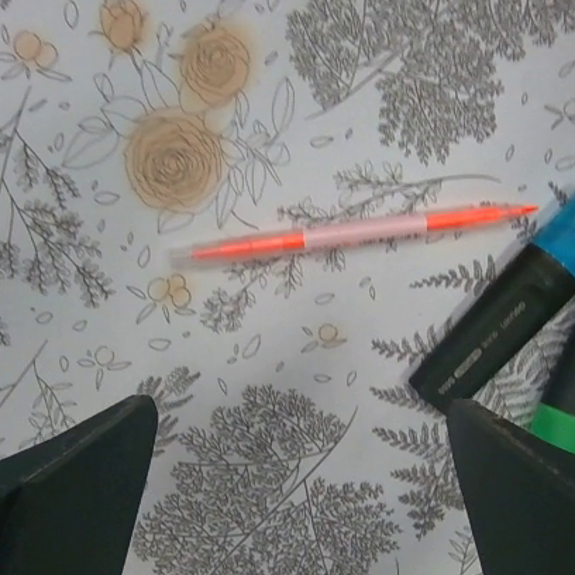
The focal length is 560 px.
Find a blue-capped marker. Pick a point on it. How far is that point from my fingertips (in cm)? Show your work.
Where the fingertips would meet: at (300, 410), depth: about 14.9 cm
Blue-capped marker: at (568, 250), depth: about 20.9 cm
Forward = object depth - fingertip depth = 20.9 - 14.9 = 6.0 cm
Right of the fingertips: about 10.1 cm
Down from the fingertips: about -5.3 cm
Straight-line distance = sqrt(forward^2 + right^2 + down^2) = sqrt(6.0^2 + 10.1^2 + (-5.3)^2) = 12.9 cm
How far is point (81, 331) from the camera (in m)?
0.23
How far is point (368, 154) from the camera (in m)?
0.22
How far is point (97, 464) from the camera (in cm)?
11.0
